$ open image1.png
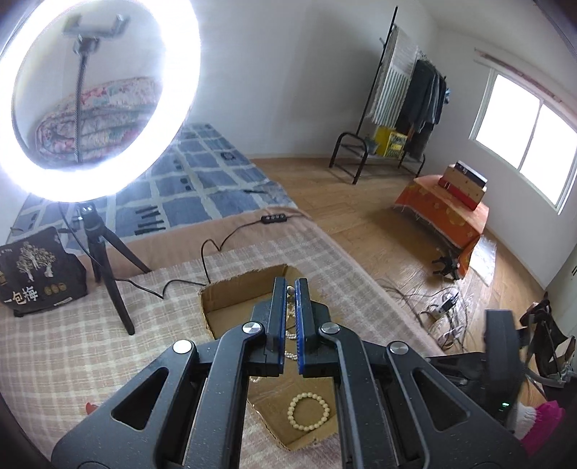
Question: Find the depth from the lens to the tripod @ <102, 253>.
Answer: Around 22.2 cm.

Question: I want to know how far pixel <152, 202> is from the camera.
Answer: Depth: 53.8 cm.

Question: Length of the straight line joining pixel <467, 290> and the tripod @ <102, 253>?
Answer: Approximately 163.3 cm.

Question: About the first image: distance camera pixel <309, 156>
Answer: 206.4 cm or so.

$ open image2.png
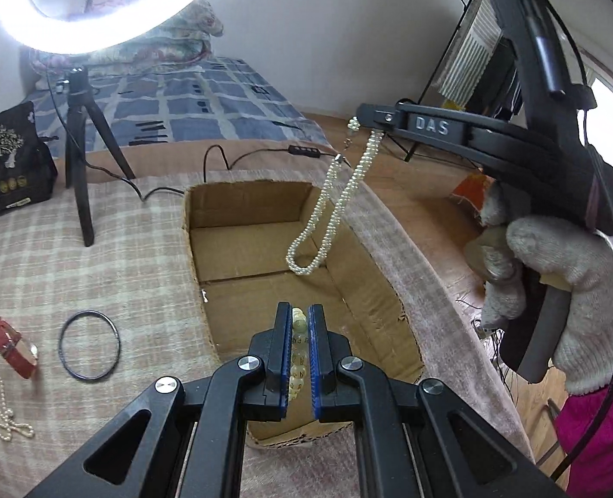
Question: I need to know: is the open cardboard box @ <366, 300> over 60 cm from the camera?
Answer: no

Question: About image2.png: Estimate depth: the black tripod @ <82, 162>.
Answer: Approximately 20.3 cm.

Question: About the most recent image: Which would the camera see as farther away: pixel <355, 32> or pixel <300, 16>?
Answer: Pixel <355, 32> is further away.

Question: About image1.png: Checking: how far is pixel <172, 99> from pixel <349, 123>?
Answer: Somewhere around 225.7 cm.

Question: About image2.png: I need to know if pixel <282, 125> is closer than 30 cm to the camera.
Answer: no

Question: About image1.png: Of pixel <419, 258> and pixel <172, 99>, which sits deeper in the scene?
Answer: The farther one is pixel <419, 258>.

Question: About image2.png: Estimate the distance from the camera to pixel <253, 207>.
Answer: 31.9 cm.

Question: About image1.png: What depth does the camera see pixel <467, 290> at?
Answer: I'd say 102.6 cm.

